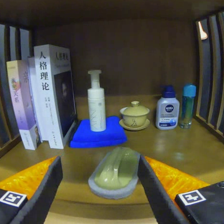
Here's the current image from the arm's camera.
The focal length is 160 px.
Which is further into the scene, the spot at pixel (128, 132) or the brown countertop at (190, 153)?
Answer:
spot at pixel (128, 132)
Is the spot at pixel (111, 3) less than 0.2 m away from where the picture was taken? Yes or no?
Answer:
no
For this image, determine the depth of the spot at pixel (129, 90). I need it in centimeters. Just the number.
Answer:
47.6
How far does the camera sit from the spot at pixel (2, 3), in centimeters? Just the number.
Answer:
15.5
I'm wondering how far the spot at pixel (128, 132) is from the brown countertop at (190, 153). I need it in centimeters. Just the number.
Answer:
17.8
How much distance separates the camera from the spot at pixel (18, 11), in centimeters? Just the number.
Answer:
21.5
